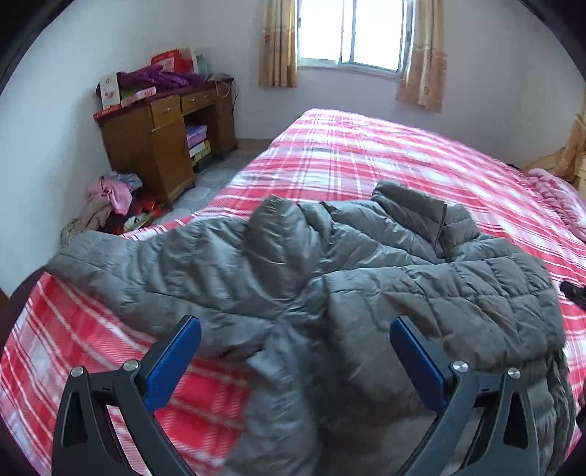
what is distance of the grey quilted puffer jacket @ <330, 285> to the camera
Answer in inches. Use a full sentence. The grey quilted puffer jacket @ <330, 285> appears at a camera distance of 7.7 in.
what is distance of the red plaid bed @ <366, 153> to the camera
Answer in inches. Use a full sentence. The red plaid bed @ <366, 153> appears at a camera distance of 22.4 in.
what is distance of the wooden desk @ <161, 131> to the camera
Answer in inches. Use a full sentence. The wooden desk @ <161, 131> appears at a camera distance of 42.2 in.
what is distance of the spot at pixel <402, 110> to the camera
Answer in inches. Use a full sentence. The spot at pixel <402, 110> appears at a camera distance of 60.0 in.
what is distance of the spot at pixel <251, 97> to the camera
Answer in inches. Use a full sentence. The spot at pixel <251, 97> appears at a camera distance of 68.6 in.
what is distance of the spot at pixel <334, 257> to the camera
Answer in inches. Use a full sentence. The spot at pixel <334, 257> appears at a camera distance of 9.0 in.
